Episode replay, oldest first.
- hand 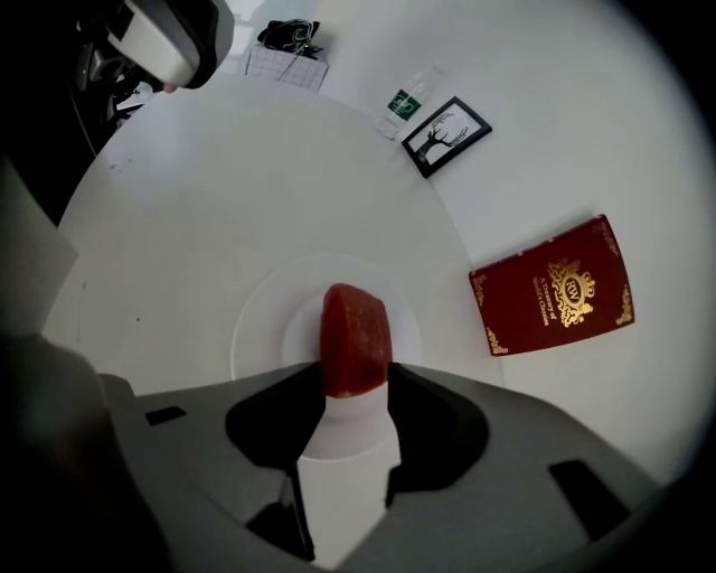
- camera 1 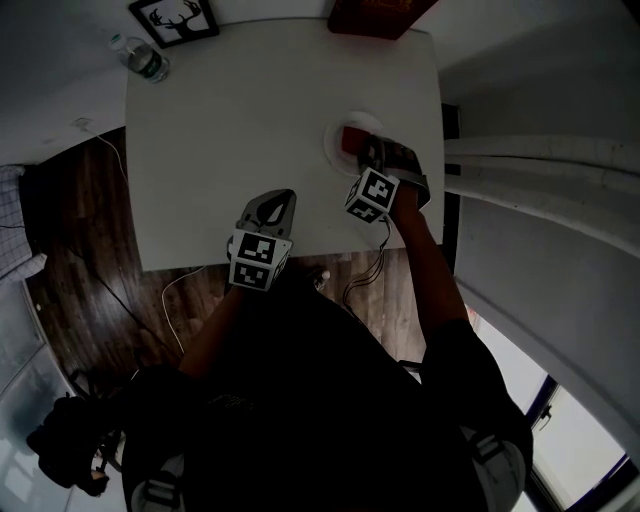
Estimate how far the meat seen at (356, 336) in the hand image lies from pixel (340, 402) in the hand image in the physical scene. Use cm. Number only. 5.7
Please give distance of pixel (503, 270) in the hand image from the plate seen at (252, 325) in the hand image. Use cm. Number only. 36.4
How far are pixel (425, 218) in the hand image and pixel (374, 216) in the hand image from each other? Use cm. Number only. 13.1
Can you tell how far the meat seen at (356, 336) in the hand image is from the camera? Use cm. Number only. 9.5
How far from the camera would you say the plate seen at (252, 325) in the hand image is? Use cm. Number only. 9.1
